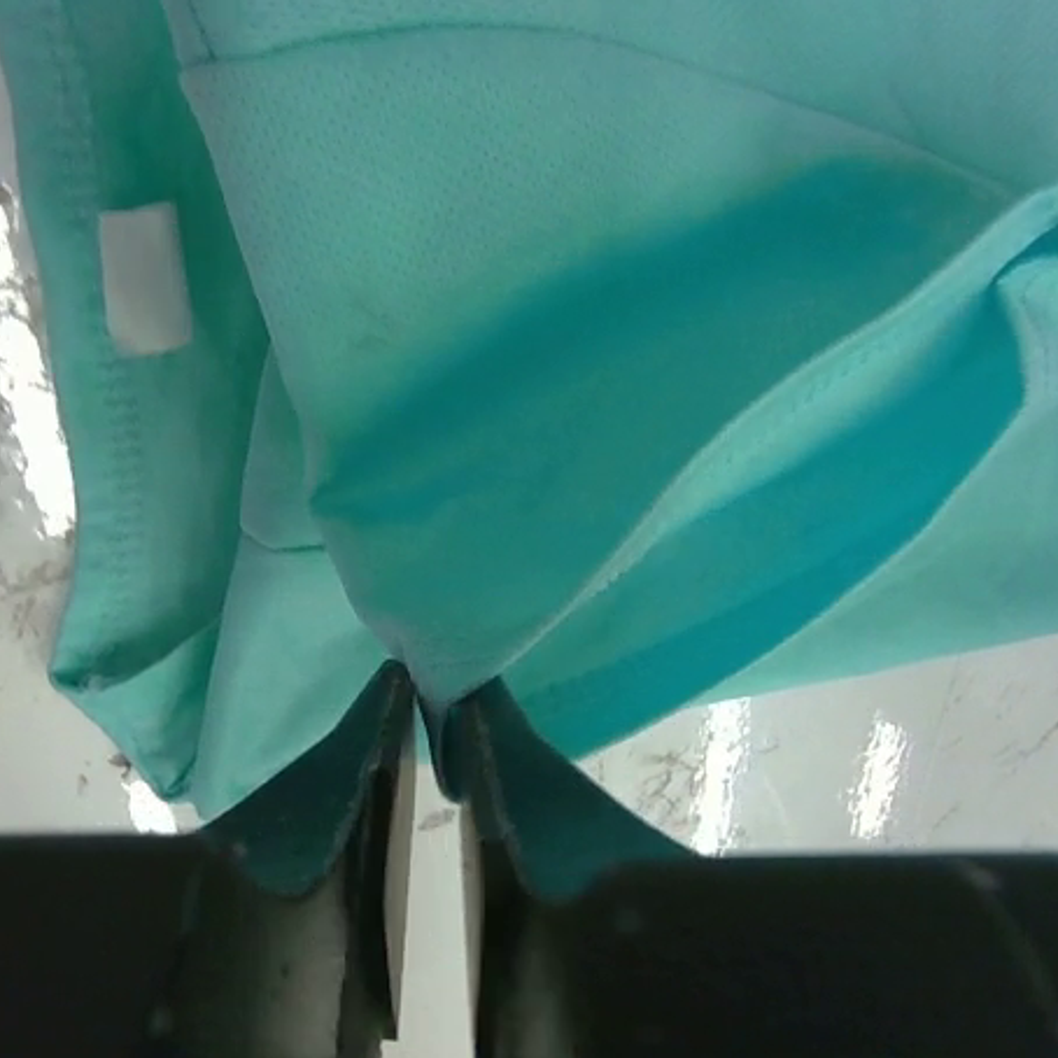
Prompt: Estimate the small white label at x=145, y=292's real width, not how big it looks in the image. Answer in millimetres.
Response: ~14 mm

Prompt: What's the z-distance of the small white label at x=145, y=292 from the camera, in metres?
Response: ~0.158 m

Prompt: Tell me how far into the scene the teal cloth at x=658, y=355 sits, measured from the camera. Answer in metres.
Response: ~0.172 m

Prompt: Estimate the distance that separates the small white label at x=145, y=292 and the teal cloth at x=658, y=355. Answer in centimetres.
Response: ~9.4 cm

